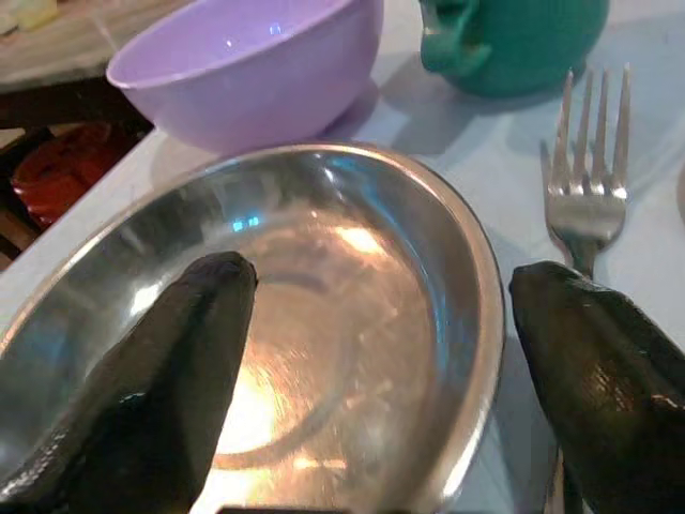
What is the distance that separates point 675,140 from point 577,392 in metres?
0.13

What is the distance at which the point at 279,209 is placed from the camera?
0.581 feet

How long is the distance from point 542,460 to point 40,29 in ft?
3.60

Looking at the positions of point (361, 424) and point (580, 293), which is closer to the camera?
point (580, 293)

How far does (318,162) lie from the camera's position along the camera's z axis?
160 mm

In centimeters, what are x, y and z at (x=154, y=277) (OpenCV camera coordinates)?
(-7.6, 1.1, 17.6)

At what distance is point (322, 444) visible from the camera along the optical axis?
0.12 meters

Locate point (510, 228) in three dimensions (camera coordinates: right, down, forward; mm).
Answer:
(57, -8, 148)

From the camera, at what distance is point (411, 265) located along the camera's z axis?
0.477 ft

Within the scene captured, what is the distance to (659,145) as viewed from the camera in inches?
5.93

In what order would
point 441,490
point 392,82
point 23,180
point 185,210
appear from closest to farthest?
point 441,490
point 185,210
point 392,82
point 23,180

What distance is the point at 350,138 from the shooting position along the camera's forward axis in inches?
8.58

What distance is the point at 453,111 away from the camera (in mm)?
204

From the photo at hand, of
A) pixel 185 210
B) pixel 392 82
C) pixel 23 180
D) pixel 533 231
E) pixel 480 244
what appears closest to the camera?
pixel 480 244

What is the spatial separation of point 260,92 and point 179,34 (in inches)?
4.76

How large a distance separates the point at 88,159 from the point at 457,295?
1.09 meters

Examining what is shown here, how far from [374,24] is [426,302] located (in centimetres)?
12.4

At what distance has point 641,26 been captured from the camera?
20.6 centimetres

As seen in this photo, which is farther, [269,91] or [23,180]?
[23,180]

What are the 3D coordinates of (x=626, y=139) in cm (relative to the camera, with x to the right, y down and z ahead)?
(10.1, -4.0, 15.3)

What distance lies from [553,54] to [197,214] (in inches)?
5.99

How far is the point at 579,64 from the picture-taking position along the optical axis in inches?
6.84

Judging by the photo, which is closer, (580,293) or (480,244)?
(580,293)
